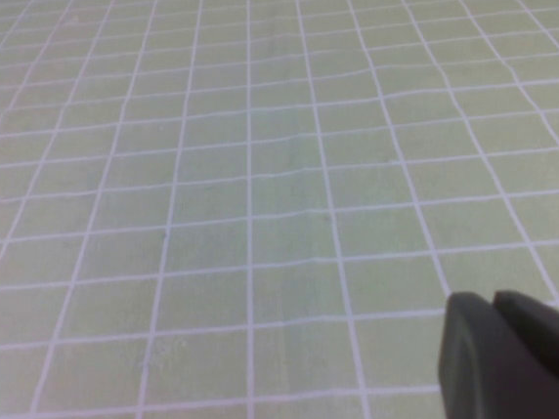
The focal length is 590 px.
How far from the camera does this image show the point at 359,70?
0.535 m

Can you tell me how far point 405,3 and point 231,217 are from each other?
391 millimetres

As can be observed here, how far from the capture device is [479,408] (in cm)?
8.1

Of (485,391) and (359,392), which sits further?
(359,392)

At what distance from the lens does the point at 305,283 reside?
33.0cm

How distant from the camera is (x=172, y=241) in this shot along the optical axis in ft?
1.205

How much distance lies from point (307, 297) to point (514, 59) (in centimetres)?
33.0

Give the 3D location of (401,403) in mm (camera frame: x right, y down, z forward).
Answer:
(54, 87, 266)

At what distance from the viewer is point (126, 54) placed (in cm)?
60.7

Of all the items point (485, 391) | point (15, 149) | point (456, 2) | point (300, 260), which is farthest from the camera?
point (456, 2)

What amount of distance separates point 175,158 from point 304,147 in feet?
0.317

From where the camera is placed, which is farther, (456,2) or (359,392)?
(456,2)

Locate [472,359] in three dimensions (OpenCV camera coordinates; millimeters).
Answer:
(30, 24, 94)

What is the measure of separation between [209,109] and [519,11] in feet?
1.101

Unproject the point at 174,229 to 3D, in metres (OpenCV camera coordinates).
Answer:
(-0.067, 0.013, 0.378)

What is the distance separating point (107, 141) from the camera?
473mm

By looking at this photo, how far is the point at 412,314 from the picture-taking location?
307mm

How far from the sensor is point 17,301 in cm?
33.6

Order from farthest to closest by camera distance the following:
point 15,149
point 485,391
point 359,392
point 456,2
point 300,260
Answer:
point 456,2 → point 15,149 → point 300,260 → point 359,392 → point 485,391

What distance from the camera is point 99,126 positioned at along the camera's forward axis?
0.493 meters

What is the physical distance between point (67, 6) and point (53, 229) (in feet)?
1.503

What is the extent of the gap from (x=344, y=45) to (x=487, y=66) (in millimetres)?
135
